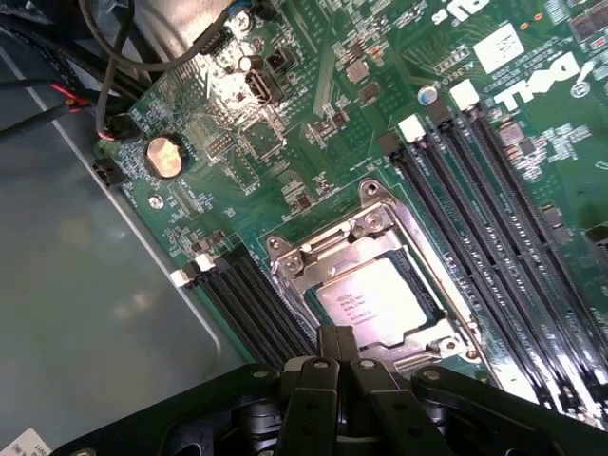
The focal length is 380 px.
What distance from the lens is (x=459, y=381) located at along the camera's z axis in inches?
3.89

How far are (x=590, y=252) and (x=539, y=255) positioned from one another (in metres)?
0.019

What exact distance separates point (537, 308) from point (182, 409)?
147mm

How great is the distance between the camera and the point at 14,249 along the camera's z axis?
15.1 cm

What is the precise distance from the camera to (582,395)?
16.4cm

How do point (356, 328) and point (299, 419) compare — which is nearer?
point (299, 419)

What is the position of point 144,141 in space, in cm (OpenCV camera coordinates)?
(-8.1, -4.7, 19.0)

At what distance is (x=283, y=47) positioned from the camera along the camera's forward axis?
15.3 centimetres

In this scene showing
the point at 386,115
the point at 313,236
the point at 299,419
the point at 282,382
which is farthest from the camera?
the point at 313,236

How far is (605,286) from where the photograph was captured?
15.0cm

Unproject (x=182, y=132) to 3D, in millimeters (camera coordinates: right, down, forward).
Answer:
(-59, -49, 181)

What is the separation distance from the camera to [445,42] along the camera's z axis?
13.6 cm

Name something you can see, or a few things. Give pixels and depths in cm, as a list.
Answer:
- coin battery (162,154): 18.3 cm
- cpu cover (297,258): 18.2 cm

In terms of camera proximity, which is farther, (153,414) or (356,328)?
(356,328)

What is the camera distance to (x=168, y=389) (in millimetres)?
178

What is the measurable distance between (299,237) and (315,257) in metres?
0.014

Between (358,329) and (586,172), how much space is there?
0.375ft

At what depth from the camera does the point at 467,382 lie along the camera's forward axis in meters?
0.098
